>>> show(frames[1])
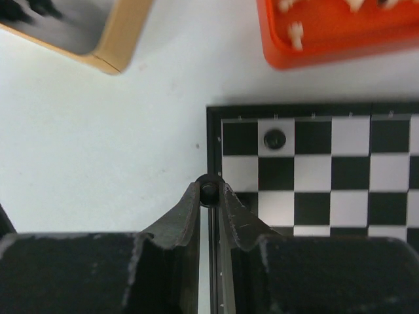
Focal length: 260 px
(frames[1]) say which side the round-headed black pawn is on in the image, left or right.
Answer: Right.
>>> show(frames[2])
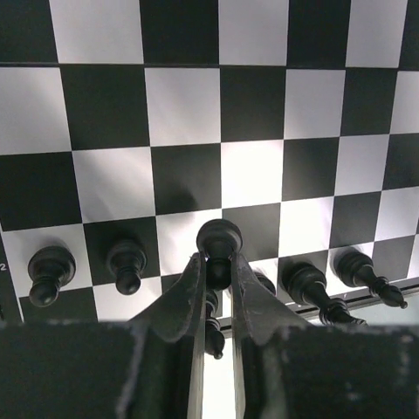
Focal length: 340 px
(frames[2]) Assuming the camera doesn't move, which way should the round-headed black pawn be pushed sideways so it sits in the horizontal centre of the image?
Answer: Right.
